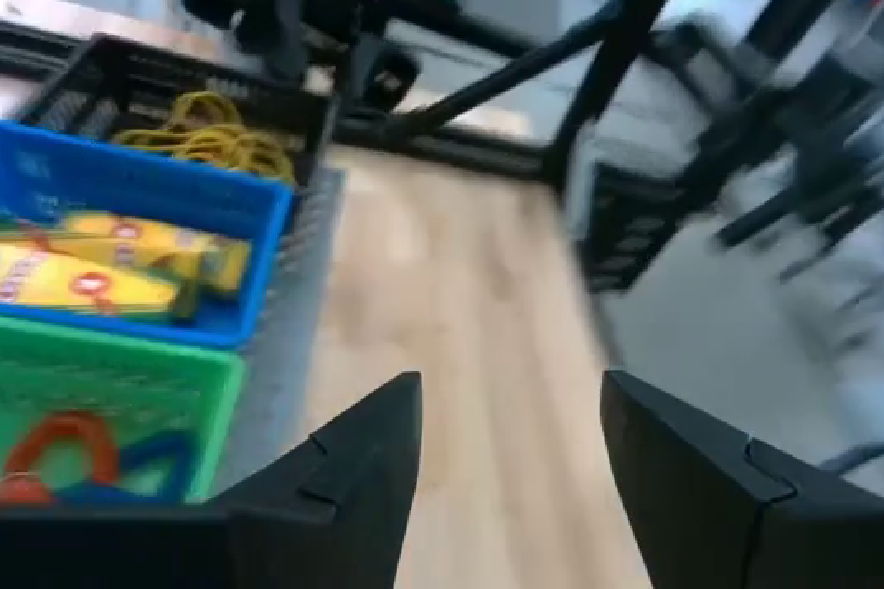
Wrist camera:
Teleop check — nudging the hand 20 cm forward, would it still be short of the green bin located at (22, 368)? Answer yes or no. no
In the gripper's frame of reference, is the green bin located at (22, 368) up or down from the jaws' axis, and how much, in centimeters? down: 4.7 cm
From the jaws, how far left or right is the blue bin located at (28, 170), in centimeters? left: 23.8 cm
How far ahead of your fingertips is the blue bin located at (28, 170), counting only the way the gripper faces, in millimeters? ~182 mm
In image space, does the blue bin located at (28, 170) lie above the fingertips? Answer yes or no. yes
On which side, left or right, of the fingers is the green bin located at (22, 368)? left
